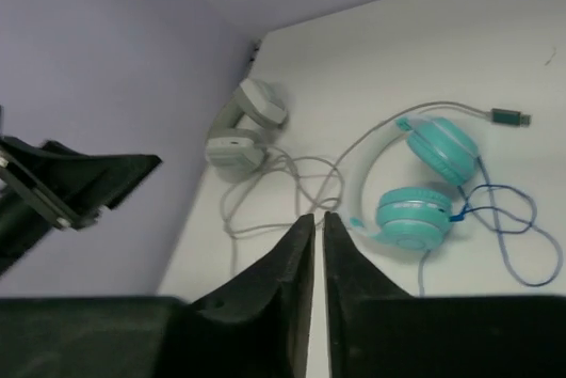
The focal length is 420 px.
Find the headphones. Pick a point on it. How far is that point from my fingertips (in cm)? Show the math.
Where the fingertips would meet: pixel (319, 221), depth ≈ 14.9 cm
Headphones: pixel (233, 150), depth ≈ 71.8 cm
Forward = object depth - fingertip depth = 71.8 - 14.9 = 56.9 cm
Right of the fingertips ≈ -16.6 cm
Down from the fingertips ≈ -4.7 cm
Distance = √(forward² + right² + down²) = √(56.9² + (-16.6)² + (-4.7)²) = 59.5 cm
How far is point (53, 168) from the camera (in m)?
0.383
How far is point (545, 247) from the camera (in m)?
0.422
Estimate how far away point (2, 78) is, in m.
0.690
